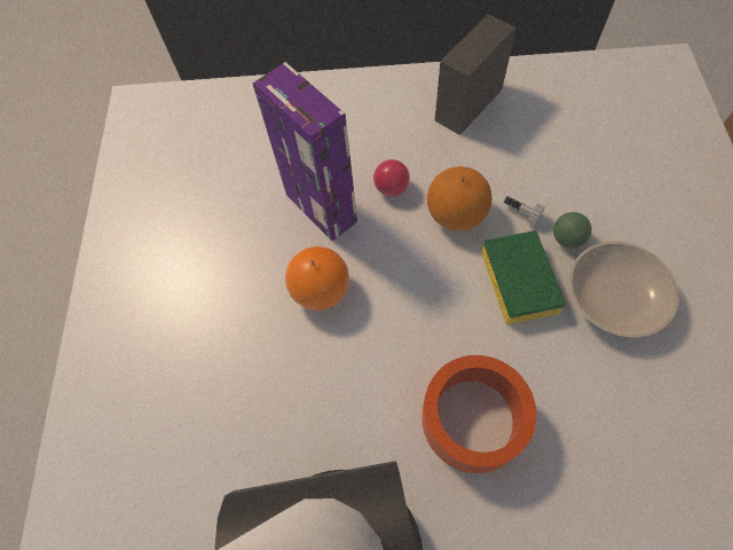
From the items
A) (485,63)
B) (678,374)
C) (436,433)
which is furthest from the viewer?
(485,63)

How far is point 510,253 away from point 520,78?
0.283 m

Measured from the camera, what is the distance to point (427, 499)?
0.511 metres

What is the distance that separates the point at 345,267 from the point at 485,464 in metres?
0.232

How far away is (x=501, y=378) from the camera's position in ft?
1.701

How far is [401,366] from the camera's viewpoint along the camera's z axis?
56.8 cm

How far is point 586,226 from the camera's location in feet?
1.933

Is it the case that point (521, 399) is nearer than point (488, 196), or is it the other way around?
point (521, 399)

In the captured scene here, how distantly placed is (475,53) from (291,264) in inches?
12.46

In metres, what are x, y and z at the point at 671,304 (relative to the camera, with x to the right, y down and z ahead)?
(0.310, 0.030, 0.561)

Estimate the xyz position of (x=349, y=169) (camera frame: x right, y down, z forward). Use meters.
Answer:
(-0.017, -0.106, 0.553)

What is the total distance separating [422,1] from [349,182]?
55.2cm

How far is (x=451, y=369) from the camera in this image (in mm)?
515

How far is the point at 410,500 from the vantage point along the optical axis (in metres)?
0.511

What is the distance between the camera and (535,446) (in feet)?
1.730

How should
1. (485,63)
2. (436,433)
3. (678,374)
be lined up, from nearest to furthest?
(436,433) < (678,374) < (485,63)

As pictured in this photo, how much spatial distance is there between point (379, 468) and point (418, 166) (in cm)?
40.9

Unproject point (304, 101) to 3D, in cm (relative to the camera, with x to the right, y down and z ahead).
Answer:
(-5.6, -15.4, 49.2)

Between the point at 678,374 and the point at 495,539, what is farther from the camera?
the point at 678,374

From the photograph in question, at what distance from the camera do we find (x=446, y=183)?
0.589 meters

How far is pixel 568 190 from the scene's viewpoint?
653 millimetres

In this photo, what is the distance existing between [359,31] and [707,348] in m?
0.771

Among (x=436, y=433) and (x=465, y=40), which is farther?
(x=465, y=40)
